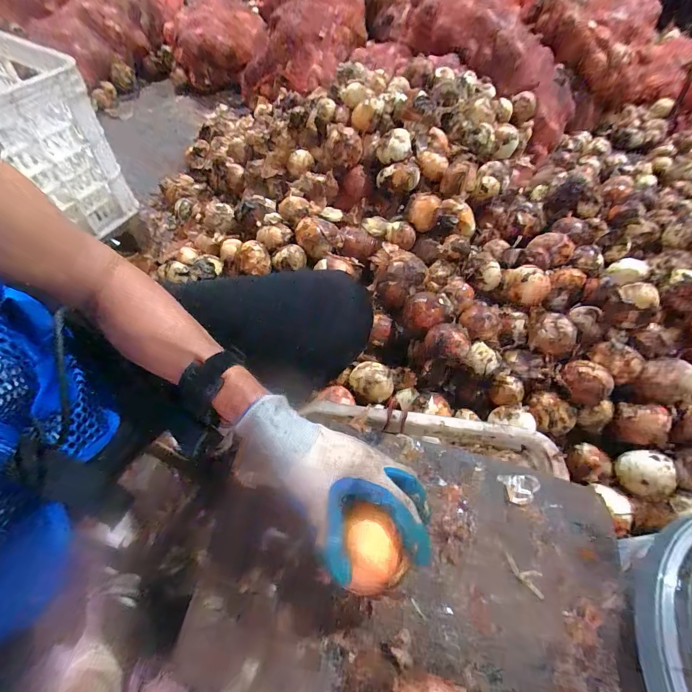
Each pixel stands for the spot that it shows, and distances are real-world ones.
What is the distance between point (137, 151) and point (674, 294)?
1.712 metres

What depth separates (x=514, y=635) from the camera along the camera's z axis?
323 millimetres

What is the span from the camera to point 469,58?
112.8 centimetres

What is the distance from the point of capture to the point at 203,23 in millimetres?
1468

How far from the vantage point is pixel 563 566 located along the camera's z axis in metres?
0.356

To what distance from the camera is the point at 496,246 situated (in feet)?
2.756

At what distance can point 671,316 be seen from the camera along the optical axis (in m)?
0.708

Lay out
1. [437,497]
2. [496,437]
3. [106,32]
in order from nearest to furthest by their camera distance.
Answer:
[437,497] → [496,437] → [106,32]

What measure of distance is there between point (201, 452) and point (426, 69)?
1206 millimetres

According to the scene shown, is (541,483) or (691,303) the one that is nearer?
(541,483)

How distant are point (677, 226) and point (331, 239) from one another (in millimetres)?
791

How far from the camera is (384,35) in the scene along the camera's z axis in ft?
5.105

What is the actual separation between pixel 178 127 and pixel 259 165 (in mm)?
638

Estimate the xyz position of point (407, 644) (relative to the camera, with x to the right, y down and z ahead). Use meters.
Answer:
(0.056, 0.272, 0.314)

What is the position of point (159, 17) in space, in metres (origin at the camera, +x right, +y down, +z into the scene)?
(-0.793, -1.393, 1.462)

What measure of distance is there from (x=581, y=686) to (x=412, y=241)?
2.611 ft

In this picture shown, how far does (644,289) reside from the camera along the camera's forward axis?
640 mm

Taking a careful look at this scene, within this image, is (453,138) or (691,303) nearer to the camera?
(691,303)

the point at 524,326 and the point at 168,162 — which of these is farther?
the point at 168,162

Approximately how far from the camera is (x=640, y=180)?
1.202 metres

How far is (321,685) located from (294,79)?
1.666 meters

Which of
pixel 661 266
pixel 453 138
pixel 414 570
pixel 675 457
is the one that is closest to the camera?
pixel 414 570

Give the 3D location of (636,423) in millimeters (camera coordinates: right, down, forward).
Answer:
(534, 142, 634)
